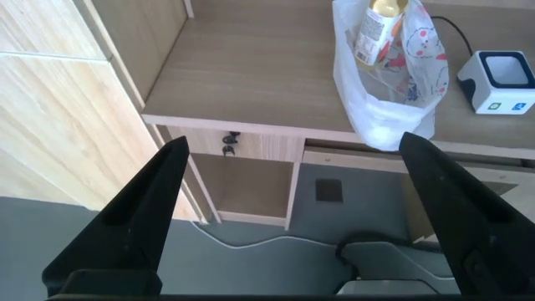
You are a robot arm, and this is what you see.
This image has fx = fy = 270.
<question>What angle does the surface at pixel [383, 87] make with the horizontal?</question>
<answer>approx. 3°</answer>
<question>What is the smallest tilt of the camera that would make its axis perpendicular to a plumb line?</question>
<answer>approx. 56°</answer>
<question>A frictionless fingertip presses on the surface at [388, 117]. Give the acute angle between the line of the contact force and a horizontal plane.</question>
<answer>approx. 15°</answer>
